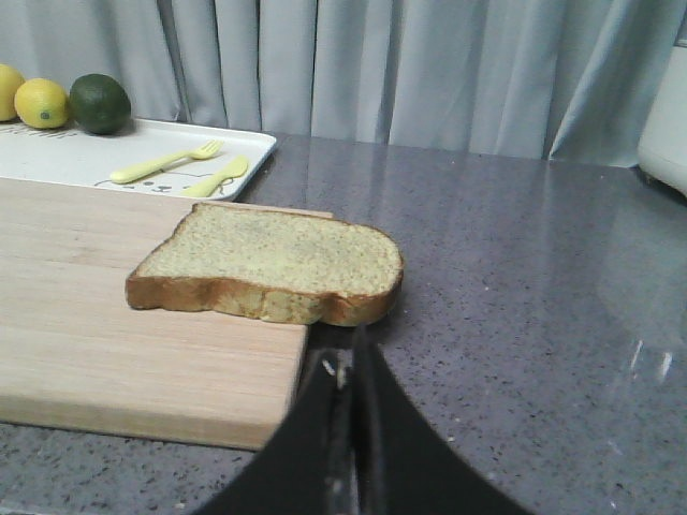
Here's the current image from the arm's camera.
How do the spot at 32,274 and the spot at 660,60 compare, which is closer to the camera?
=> The spot at 32,274.
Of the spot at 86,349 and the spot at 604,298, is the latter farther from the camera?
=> Yep.
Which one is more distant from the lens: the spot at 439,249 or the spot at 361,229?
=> The spot at 439,249.
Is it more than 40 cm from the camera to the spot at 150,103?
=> Yep.
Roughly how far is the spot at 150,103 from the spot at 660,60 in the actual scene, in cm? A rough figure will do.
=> 68 cm.
